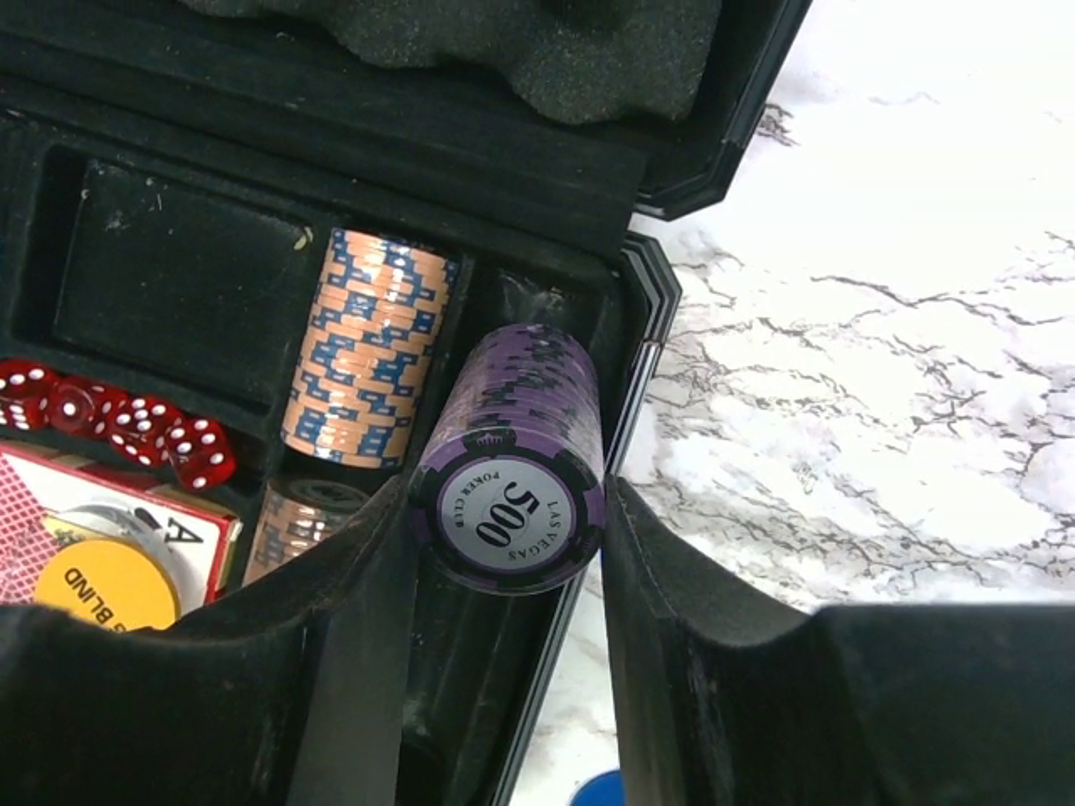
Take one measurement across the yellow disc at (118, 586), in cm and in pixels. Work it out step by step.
Physical size ≈ 4.5 cm
Opposite edges: (49, 563), (178, 606)
Size in the image = √((178 - 49)² + (606 - 563)²) = 136 px
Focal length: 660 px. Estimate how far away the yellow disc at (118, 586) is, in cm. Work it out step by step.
Depth = focal length × physical size / size in the image = 660 × 4.5 / 136 = 21.8 cm
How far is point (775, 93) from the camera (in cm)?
22.1
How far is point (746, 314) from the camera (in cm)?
22.9
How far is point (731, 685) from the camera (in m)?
0.031
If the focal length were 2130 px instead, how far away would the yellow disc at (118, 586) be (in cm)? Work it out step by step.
Depth = focal length × physical size / size in the image = 2130 × 4.5 / 136 = 70.5 cm
